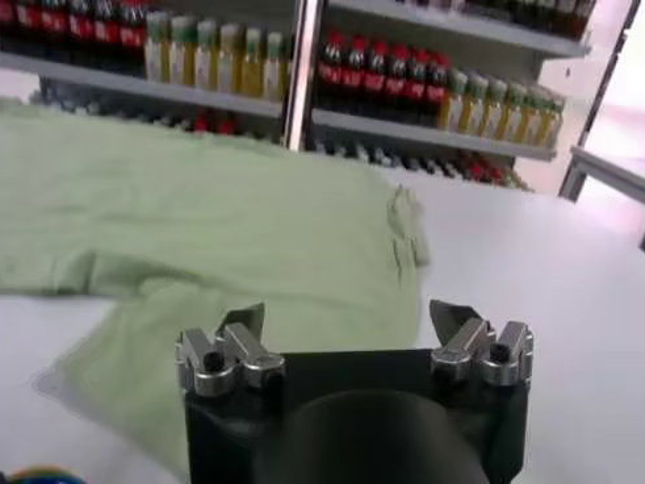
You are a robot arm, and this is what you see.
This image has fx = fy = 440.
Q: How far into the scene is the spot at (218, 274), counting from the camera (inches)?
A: Looks like 13.7 inches.
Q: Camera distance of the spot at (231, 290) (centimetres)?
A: Approximately 33.4 centimetres.
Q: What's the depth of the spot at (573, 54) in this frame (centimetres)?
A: Approximately 141.7 centimetres.
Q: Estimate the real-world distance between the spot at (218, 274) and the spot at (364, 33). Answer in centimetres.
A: About 152.7 centimetres apart.
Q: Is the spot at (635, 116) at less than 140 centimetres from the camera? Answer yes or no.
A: No
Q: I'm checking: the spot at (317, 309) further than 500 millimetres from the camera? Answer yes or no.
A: No
